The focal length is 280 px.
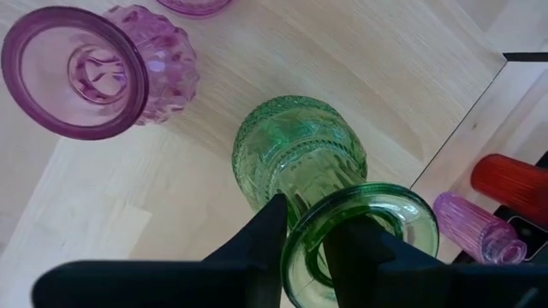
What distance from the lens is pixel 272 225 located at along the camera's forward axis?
0.250 feet

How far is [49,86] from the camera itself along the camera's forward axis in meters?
0.079

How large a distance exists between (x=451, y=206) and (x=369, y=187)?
0.296 meters

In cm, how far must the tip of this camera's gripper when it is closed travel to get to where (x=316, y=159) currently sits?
2.0

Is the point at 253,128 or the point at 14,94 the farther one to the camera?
the point at 253,128

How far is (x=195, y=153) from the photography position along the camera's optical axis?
0.251 metres

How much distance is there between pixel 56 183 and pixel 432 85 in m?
0.329

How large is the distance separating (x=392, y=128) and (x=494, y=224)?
0.158 meters

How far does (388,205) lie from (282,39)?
14.9cm

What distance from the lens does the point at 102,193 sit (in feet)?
0.803

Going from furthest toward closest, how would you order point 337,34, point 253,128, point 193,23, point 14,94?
point 337,34 → point 193,23 → point 253,128 → point 14,94

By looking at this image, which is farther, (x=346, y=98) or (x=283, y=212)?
(x=346, y=98)

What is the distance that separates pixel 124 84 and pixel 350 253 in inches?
3.20

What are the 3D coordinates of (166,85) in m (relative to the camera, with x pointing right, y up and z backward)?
(-0.049, 0.032, -0.124)

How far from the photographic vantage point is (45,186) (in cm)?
23.3

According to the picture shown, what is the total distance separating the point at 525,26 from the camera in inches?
11.10

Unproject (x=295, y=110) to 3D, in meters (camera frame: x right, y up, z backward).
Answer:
(0.011, 0.026, -0.155)

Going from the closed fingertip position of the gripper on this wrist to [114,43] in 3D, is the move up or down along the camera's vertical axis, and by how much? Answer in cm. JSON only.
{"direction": "up", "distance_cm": 5.2}

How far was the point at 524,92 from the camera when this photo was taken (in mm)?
309

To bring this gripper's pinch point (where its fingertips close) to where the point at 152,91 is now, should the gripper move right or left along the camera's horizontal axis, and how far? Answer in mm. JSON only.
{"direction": "left", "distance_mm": 63}

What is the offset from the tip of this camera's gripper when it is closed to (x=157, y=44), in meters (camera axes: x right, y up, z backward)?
(-0.062, 0.068, -0.011)

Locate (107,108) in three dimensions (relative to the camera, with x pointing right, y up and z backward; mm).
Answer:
(-52, 15, -85)

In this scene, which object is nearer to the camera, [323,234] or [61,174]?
[323,234]

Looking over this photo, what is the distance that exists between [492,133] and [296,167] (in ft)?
1.039

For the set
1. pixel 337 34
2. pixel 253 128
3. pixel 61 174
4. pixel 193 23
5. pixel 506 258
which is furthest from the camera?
pixel 506 258

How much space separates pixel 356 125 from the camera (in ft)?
0.745

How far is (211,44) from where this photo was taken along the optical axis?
18.5cm
